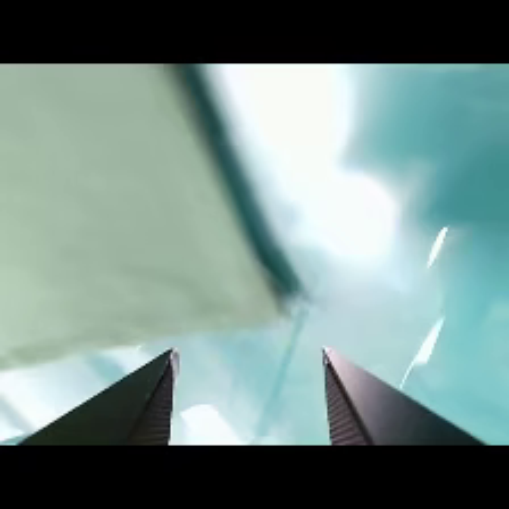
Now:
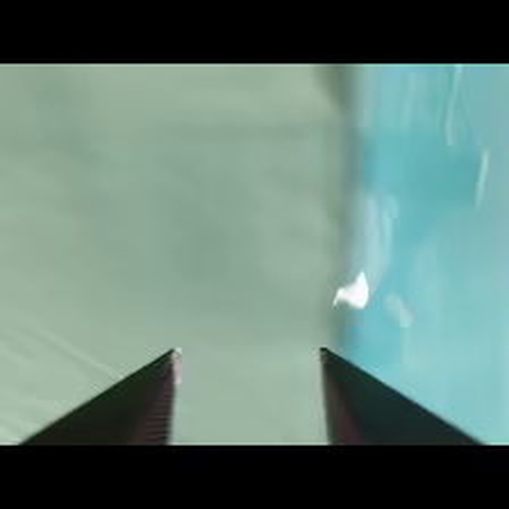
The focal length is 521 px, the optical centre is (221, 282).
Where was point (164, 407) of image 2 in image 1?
on the gripper
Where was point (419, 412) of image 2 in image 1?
on the gripper
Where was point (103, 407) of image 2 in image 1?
on the gripper
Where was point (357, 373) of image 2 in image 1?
on the gripper
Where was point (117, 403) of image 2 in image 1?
on the gripper
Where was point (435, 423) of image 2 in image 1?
on the gripper
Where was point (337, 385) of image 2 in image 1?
on the gripper
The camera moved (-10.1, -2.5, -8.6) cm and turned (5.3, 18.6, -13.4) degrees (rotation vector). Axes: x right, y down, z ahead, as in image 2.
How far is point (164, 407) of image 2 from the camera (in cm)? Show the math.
In image 1: it moves with the camera, so can't triangulate
Depth ~ 15.0 cm
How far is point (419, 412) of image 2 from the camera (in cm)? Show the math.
In image 1: it moves with the camera, so can't triangulate
Depth ~ 11.8 cm
